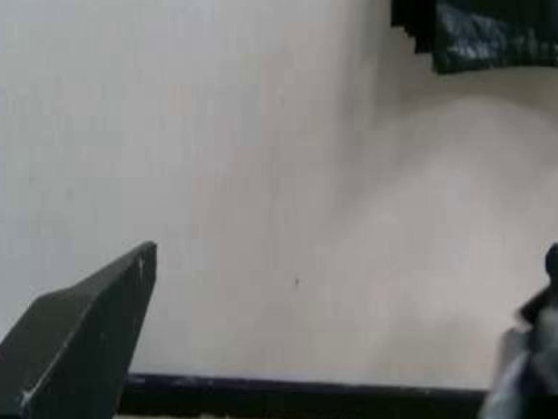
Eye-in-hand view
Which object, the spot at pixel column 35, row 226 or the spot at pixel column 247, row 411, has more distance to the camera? The spot at pixel column 247, row 411.
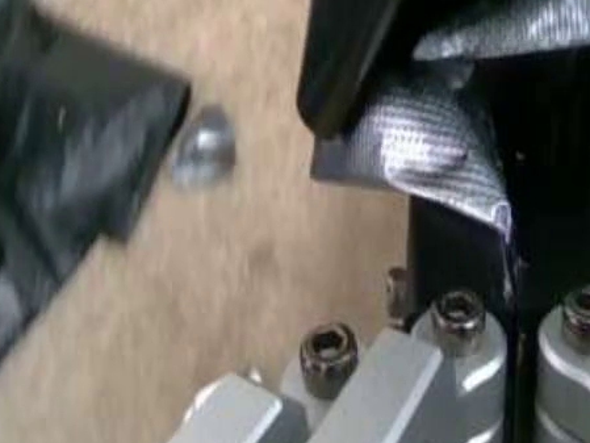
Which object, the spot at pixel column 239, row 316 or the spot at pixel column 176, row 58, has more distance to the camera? The spot at pixel column 176, row 58.
